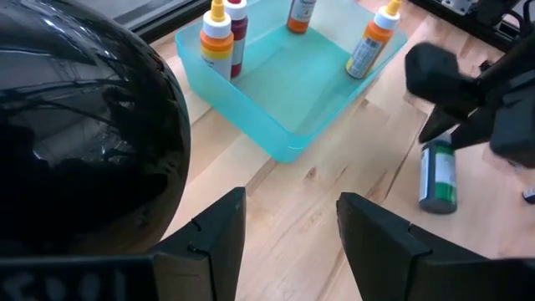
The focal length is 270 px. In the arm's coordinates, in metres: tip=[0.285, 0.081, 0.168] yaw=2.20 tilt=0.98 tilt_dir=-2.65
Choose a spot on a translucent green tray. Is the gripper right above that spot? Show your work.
Translucent green tray: pixel (292, 91)
Spot straight below the gripper: (244, 277)
Gap right in the image ≈ 0.051 m
Gap up in the image ≈ 0.229 m
Image right, in the arm's axes = (cos(yaw), sin(yaw)) = (cos(2.20), sin(2.20)) = (-0.589, 0.808)
Image up, in the arm's axes = (-sin(yaw), cos(yaw)) = (-0.808, -0.589)
Move = gap right · image right + gap up · image up = 0.051 · (-0.589, 0.808) + 0.229 · (-0.808, -0.589) = (-0.215, -0.094) m
New position = tip + move = (0.285, 0.081) + (-0.215, -0.094) = (0.070, -0.013) m
Distance to move = √((-0.215)² + (-0.094)²) = 0.235 m
Lined up (within 0.02 m)? 0.235 ≥ 0.02, so no
